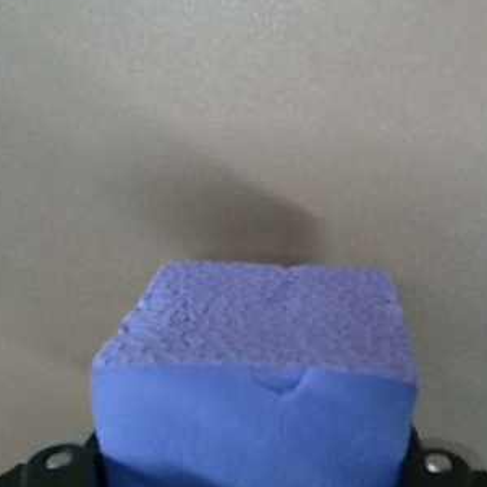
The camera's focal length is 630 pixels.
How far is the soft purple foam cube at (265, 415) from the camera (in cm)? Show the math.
Actual span ≈ 5.9 cm
Opposite edges: (94, 415), (411, 415)
Span in the image = 411 - 94 = 317 px
Distance = focal length × actual span / span in the image = 630 × 5.9 / 317 = 11.7 cm
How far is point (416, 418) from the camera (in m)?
0.204
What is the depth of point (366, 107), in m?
0.188
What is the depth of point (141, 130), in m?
0.189
